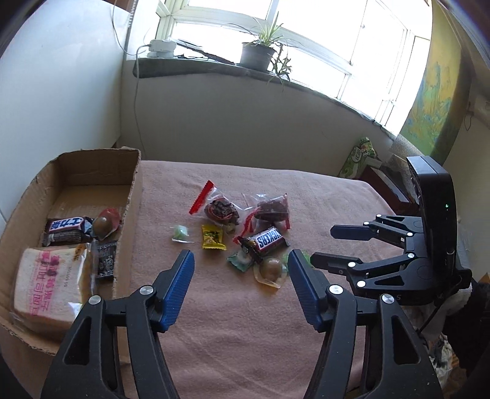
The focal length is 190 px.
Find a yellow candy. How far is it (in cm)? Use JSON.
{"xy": [212, 237], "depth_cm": 22.3}
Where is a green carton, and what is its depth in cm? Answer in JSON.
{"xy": [358, 160], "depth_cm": 90.2}
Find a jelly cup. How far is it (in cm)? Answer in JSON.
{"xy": [270, 268], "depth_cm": 20.8}
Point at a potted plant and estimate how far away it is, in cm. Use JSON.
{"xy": [257, 54], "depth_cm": 55.7}
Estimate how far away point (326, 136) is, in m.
0.841
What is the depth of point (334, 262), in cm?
15.8
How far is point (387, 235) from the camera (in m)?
0.156
